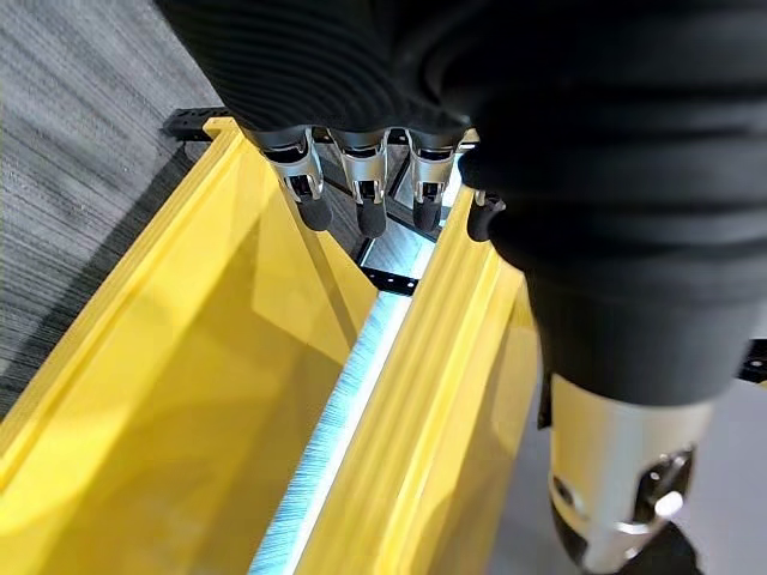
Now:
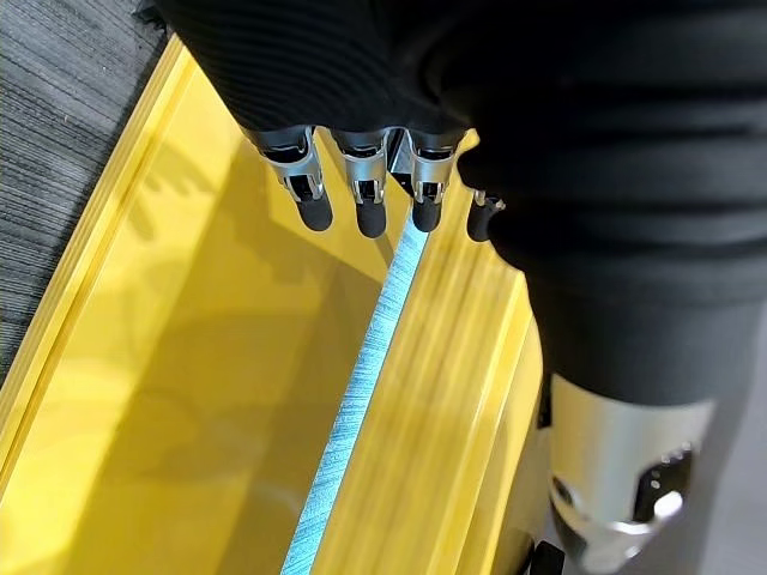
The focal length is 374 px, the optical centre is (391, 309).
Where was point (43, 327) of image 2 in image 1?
[34, 401]
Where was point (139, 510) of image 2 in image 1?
out of view
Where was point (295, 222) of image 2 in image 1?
[271, 313]
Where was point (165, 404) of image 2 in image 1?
[124, 477]
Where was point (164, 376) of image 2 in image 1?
[129, 451]
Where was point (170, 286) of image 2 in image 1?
[152, 369]
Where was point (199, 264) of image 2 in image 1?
[181, 349]
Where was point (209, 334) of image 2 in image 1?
[176, 412]
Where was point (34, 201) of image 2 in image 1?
[37, 275]
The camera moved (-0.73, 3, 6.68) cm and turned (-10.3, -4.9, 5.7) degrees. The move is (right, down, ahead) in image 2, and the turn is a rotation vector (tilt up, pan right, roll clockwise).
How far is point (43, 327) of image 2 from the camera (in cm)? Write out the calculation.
Match in image 1: (34, 401)
Lens distortion: small
With the camera's turn undone = (34, 401) rotated by (10.3, 4.9, -5.7) degrees = (107, 358)
Shift in x = 107 - 43 = 64 px
Pixels from centre = 107 - 391 = -284 px
Depth = (focal length * move right - pixels from centre * move ahead) / shift = (374 * (-0.73) - (-284) * 6.68) / 64 = (-273.02 - (-1897.12)) / 64 = 1624.1 / 64 = 25.4 cm
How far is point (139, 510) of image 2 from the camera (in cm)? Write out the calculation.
Match in image 1: out of view, so can't triangulate
Depth ≈ 31.6 cm
